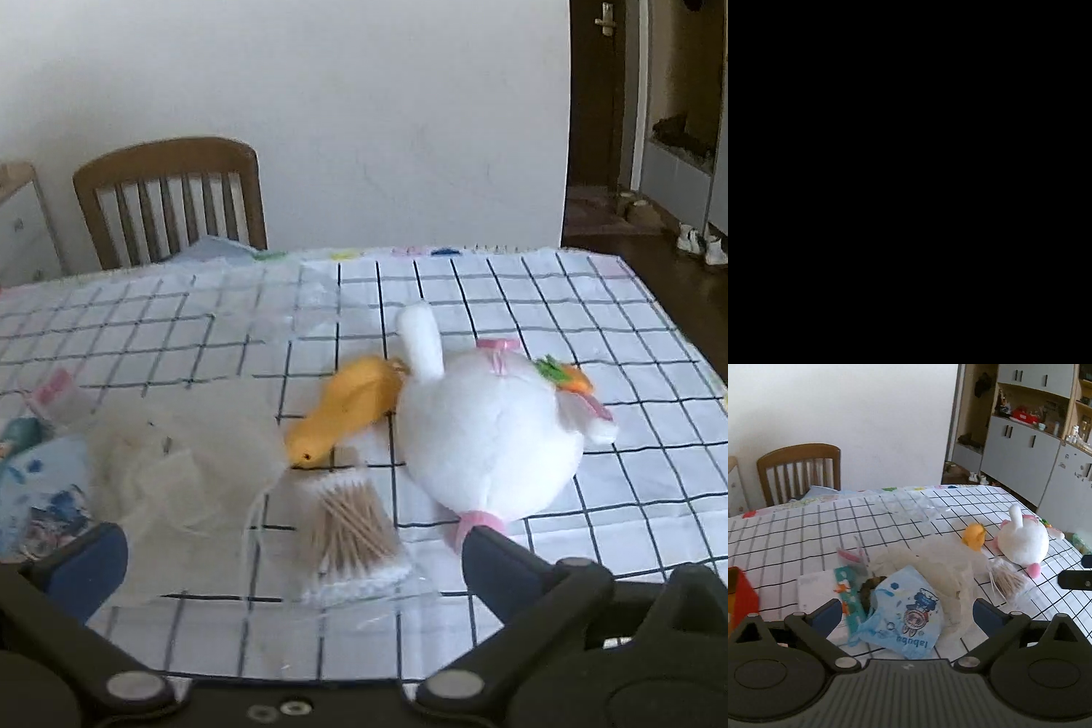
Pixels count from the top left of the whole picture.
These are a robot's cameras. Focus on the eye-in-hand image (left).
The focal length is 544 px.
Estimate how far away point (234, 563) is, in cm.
29.2
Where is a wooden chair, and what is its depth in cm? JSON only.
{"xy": [171, 198], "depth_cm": 114.7}
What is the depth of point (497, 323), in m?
0.435
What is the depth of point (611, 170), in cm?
245.4
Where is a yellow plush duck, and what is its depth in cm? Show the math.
Pixel: (346, 409)
Endpoints: (323, 384), (361, 433)
Span in the image = sqrt((361 - 323)**2 + (433 - 384)**2) = 62 px
Real span ~ 4.2 cm
Distance from the camera = focal length * real span / span in the image = 544 * 4.2 / 62 = 36.9 cm
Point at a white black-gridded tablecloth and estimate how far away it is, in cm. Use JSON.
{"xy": [637, 490], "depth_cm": 28.6}
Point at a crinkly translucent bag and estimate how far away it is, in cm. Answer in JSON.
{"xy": [171, 461], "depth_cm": 28.8}
